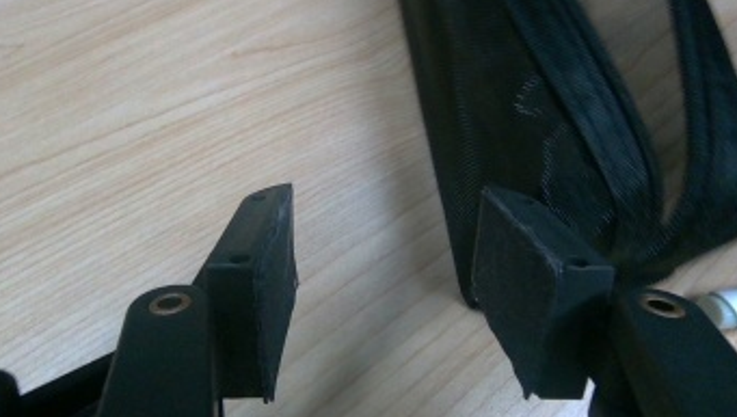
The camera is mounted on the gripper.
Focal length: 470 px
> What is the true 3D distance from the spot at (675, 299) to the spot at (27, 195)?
0.182m.
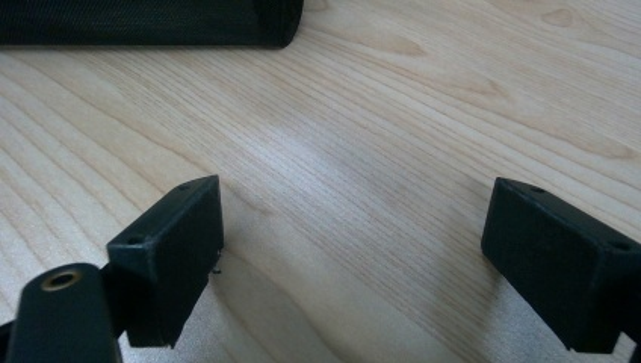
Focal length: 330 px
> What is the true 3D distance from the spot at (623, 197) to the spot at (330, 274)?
0.100m.
